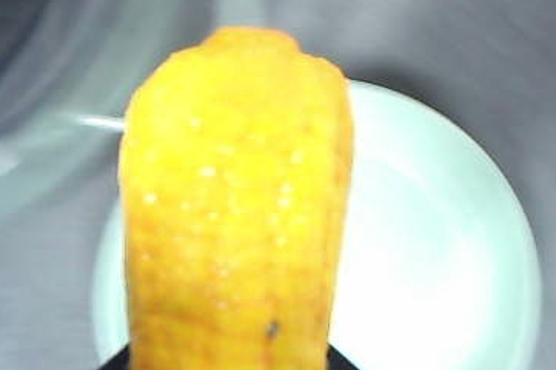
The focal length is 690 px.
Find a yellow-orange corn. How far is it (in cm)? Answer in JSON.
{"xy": [237, 141], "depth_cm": 9.2}
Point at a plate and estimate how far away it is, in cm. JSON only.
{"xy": [436, 313], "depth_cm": 34.6}
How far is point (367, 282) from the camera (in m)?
0.345
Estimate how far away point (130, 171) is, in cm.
9.6
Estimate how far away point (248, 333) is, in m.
0.092
